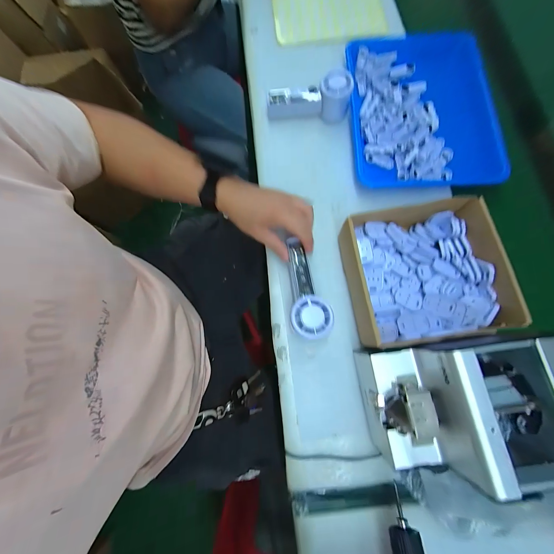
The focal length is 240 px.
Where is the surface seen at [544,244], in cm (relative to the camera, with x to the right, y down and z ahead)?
(189.8, -22.9, 169.5)

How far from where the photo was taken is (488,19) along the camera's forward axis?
1.091m

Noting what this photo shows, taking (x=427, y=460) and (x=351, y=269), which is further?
(x=351, y=269)

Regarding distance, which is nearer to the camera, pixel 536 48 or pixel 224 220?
pixel 224 220

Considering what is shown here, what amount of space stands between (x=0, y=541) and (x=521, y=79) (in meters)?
2.285

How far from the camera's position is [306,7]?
59.3 centimetres

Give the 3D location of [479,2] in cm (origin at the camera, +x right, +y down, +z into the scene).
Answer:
(89.0, -120.6, 105.1)

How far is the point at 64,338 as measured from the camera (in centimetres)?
19.7

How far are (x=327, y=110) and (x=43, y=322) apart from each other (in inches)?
20.11

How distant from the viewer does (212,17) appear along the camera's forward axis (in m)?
0.696

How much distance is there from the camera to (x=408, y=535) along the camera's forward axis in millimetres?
274

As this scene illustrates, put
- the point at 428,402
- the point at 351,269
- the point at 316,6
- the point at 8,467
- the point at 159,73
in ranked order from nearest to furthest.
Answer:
the point at 8,467
the point at 428,402
the point at 351,269
the point at 316,6
the point at 159,73

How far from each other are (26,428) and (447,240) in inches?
20.26

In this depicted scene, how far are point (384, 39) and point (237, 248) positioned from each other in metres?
0.510

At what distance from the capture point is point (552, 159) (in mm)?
1492

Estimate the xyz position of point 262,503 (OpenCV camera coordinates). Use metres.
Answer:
(-0.041, 0.641, 0.677)

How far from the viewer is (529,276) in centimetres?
169.2

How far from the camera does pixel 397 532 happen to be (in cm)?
28.0

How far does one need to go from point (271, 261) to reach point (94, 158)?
0.256m

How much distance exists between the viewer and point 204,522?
0.642 m

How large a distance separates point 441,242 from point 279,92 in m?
0.380

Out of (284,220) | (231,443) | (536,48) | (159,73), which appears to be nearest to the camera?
(284,220)
